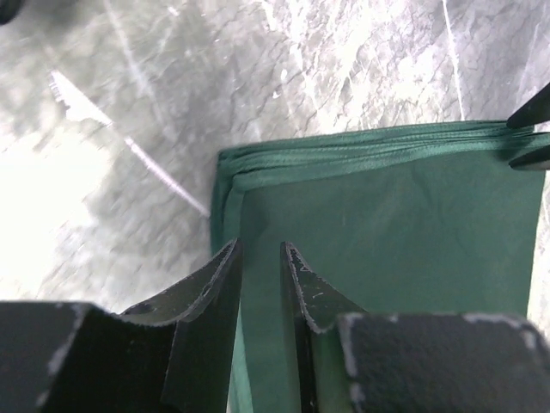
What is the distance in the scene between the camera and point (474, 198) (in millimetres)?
238

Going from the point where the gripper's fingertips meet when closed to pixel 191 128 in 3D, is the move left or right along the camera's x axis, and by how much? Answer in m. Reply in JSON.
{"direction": "left", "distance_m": 0.033}

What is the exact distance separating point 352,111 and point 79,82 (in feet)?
0.450

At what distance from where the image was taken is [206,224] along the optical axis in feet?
0.562

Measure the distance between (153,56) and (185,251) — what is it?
9.2 cm

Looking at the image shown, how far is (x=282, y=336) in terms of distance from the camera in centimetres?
19.6

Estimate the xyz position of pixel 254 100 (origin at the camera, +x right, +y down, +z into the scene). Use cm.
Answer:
(-1.0, -5.5, 16.9)

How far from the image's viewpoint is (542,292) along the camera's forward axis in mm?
301

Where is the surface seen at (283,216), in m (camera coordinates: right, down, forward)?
(0.005, 0.004, 0.185)

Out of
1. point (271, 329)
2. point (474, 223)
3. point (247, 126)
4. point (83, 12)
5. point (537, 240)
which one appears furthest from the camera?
point (537, 240)

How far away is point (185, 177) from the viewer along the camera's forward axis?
16.3 centimetres

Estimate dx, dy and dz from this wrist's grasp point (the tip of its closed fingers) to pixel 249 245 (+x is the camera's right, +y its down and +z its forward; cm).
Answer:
(-0.7, 0.2, 3.2)

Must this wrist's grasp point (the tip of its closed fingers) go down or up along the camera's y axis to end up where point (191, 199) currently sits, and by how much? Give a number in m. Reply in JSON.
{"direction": "up", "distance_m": 0.022}

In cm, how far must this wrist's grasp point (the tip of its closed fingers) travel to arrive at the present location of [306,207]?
5.0

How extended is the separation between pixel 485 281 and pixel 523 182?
0.264ft

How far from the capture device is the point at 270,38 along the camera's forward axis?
16.7cm

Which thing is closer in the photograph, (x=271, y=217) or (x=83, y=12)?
(x=83, y=12)

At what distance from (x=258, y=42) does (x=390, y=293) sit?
174mm

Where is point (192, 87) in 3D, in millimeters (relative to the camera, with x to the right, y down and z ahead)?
(-38, -57, 157)

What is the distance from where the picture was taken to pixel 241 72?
0.164m

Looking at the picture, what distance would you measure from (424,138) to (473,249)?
0.098 metres

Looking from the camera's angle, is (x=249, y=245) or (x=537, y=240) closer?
(x=249, y=245)

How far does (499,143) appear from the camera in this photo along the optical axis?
232 millimetres

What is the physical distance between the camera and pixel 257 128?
172 mm

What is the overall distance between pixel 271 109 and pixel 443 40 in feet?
0.409

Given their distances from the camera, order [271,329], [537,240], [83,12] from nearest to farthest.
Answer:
1. [83,12]
2. [271,329]
3. [537,240]
